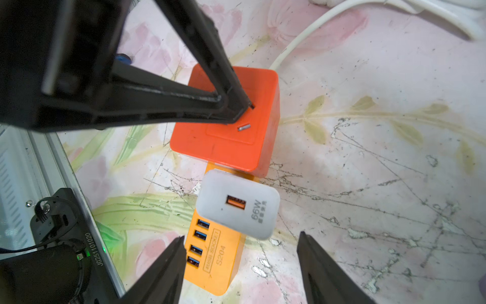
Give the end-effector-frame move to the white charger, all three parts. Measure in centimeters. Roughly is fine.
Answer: left: 0 centimetres / up: 0 centimetres / forward: 3 centimetres
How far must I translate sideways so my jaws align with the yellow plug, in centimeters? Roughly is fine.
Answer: left: 2 centimetres
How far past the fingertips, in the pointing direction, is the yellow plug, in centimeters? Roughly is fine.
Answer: 4 centimetres
